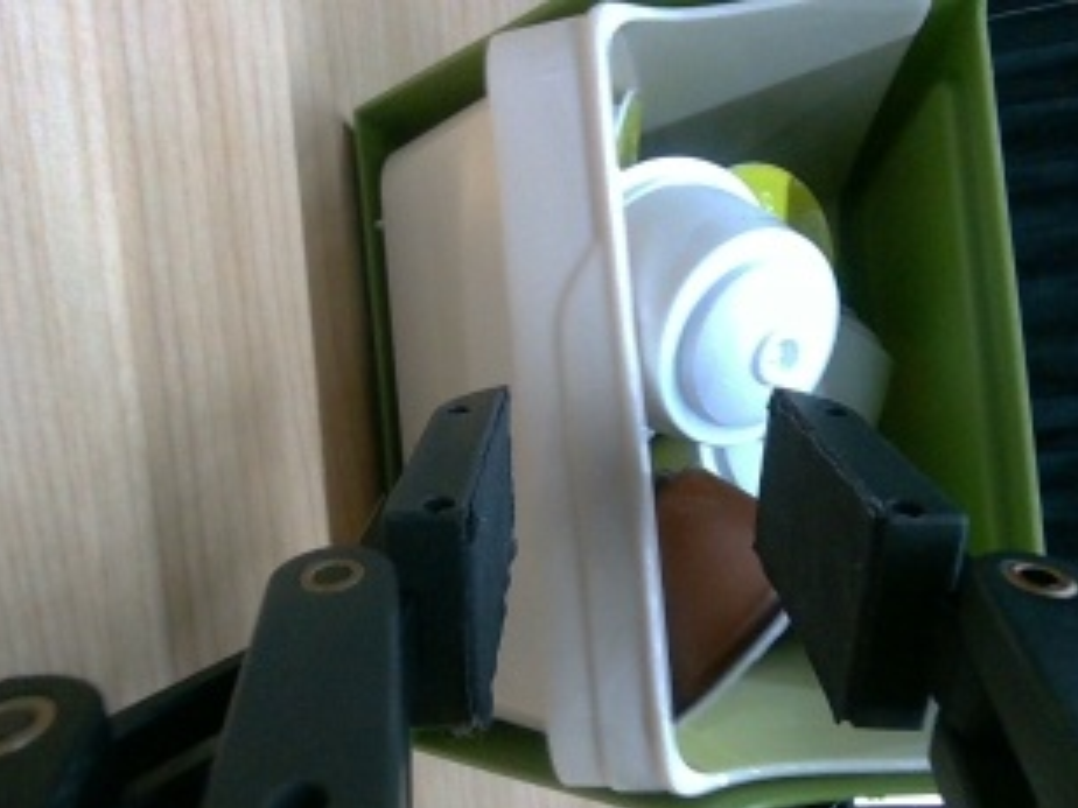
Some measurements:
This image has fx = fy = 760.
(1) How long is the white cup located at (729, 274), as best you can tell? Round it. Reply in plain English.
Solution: close to 4 centimetres
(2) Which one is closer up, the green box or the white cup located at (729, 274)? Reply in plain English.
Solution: The white cup is nearer the lens.
